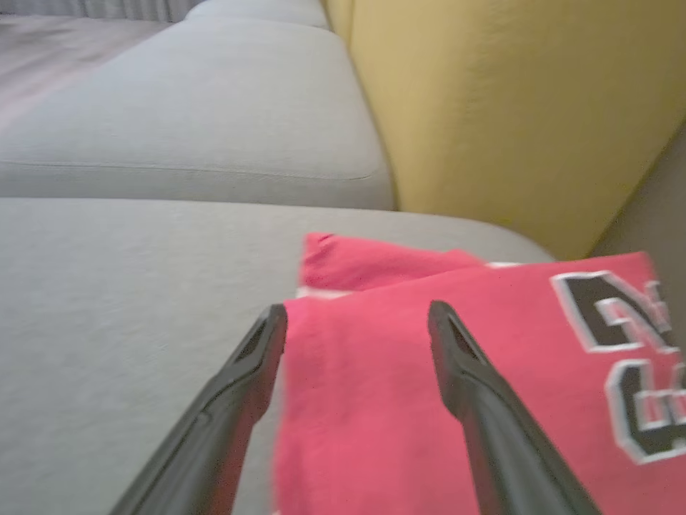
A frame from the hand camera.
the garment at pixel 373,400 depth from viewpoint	144 millimetres
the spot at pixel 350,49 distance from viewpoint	1243 millimetres
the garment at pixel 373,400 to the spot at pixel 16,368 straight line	179 millimetres
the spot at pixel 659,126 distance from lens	402 millimetres
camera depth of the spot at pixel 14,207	292 millimetres
